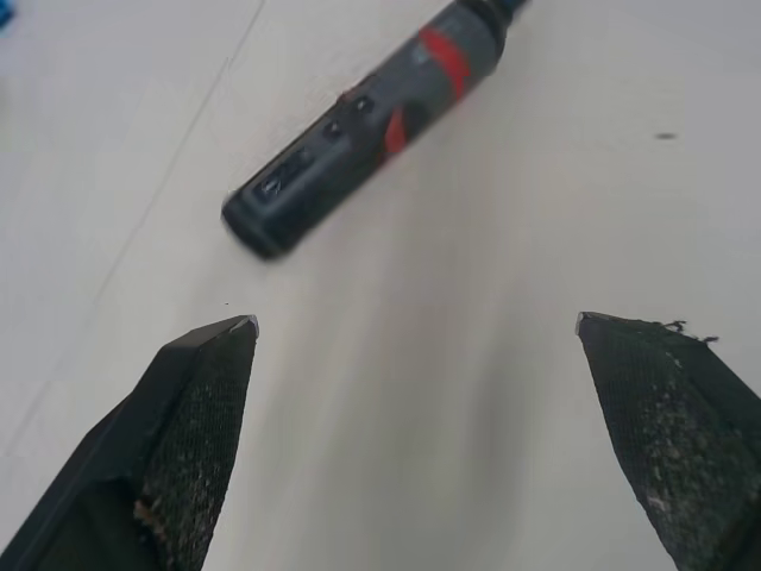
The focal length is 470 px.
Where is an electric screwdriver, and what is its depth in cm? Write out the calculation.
Location: (378, 115)
Edge pixels: (354, 88), (405, 145)
Apparent size = sqrt((405 - 354)^2 + (145 - 88)^2) = 76 px
Physical size: about 3.3 cm
Distance from the camera = focal length * physical size / apparent size = 470 * 3.3 / 76 = 20.4 cm
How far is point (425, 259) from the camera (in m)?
0.204
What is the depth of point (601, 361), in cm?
9.5
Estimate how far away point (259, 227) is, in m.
0.200
